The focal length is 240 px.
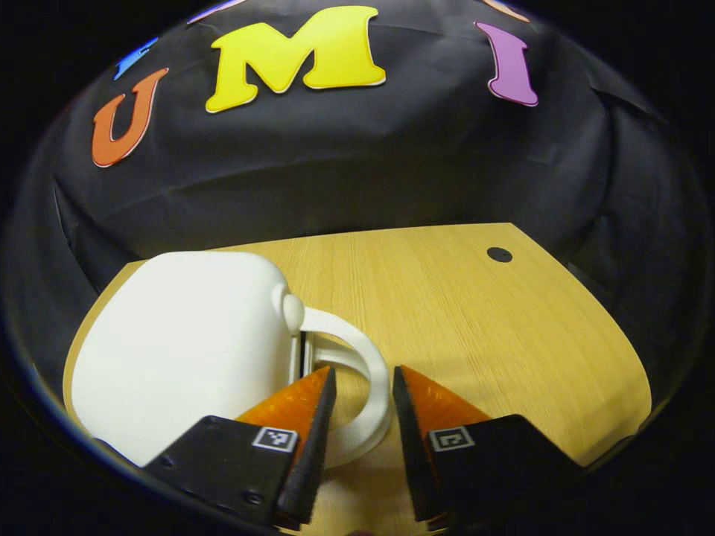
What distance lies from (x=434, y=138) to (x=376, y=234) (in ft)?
0.848

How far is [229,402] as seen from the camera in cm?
10.1

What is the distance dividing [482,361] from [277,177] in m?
0.475

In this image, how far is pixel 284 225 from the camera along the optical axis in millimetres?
481

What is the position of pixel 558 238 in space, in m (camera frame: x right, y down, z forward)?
(0.565, -0.099, 0.494)

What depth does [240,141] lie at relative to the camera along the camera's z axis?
350 mm

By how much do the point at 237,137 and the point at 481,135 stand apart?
0.480m

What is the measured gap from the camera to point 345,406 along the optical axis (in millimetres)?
205

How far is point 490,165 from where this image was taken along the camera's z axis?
1.378 ft

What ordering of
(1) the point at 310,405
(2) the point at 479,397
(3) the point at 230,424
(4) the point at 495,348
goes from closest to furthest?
(3) the point at 230,424, (1) the point at 310,405, (2) the point at 479,397, (4) the point at 495,348

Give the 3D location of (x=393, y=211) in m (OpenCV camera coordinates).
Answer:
(0.076, -0.136, 0.489)

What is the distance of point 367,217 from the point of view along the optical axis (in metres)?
0.492

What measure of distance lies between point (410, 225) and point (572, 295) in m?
0.383

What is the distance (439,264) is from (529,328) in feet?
0.646

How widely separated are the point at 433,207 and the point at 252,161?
390 millimetres

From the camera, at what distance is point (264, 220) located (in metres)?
0.467

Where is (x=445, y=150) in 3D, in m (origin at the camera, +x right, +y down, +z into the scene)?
(0.171, -0.267, 0.396)

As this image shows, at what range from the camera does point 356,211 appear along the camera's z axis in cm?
47.9

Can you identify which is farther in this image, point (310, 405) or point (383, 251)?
point (383, 251)

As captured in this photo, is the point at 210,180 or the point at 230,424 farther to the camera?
the point at 210,180

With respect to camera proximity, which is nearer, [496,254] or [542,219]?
[496,254]

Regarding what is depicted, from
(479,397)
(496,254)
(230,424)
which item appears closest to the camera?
(230,424)

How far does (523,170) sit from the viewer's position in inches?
16.57
